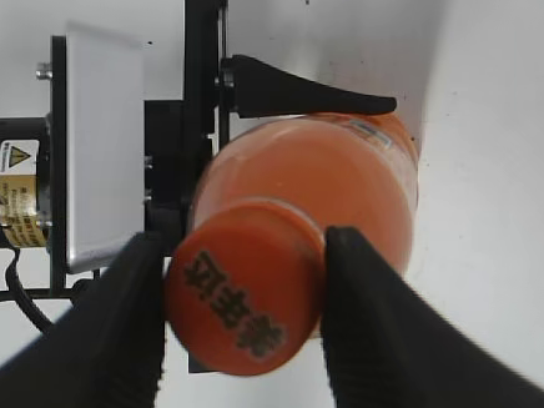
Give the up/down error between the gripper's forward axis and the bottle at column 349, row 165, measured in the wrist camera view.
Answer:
0.7 cm up
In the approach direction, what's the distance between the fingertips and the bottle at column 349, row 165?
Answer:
3.6 cm
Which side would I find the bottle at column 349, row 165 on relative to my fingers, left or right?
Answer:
Right
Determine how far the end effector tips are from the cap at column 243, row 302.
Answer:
1.3 cm
